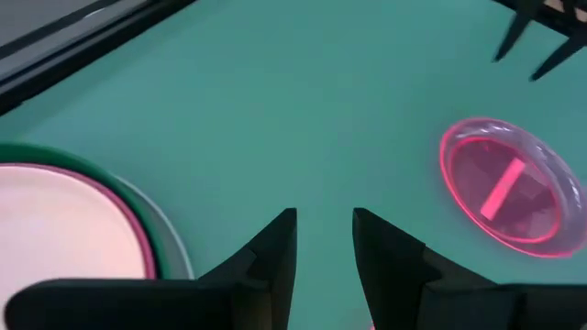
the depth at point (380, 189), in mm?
284 mm

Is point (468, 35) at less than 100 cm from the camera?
Yes

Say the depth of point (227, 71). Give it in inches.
12.8 in

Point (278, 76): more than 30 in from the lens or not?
No

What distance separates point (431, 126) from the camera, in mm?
338 mm

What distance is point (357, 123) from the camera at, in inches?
12.6 in

